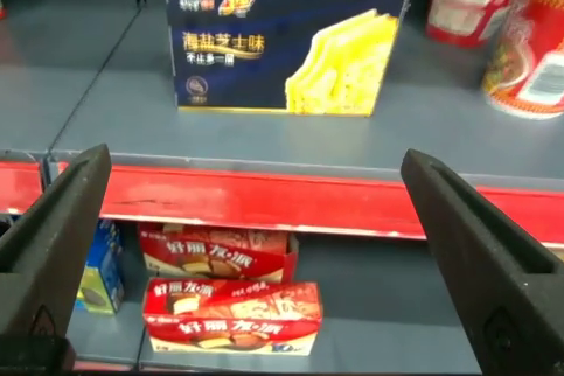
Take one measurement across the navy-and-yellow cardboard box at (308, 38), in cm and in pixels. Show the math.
Actual size ≈ 16.6 cm
Edge pixels: (171, 33), (392, 42)
Size in the image = sqrt((392 - 171)^2 + (42 - 33)^2) = 221 px
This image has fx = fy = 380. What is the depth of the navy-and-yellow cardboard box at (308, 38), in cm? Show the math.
Distance = focal length * actual size / size in the image = 380 * 16.6 / 221 = 28.5 cm
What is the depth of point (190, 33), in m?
0.280
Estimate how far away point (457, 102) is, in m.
0.342
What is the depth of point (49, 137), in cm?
29.3
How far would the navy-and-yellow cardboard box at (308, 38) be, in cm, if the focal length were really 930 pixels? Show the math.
Distance = focal length * actual size / size in the image = 930 * 16.6 / 221 = 69.9 cm
